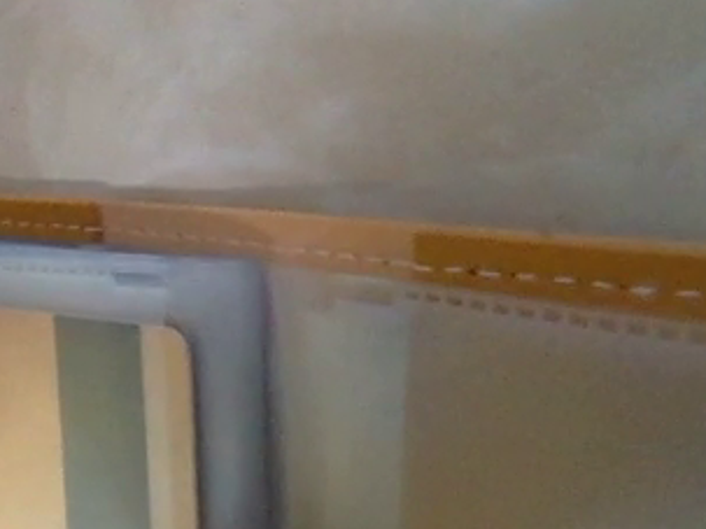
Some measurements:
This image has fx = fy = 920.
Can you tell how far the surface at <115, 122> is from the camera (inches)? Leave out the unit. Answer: 4.1
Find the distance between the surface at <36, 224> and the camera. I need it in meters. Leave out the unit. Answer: 0.109
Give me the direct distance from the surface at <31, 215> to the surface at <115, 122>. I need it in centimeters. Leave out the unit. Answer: 1.7
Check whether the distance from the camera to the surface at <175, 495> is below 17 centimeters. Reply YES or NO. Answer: YES
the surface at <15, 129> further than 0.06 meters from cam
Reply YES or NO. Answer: YES
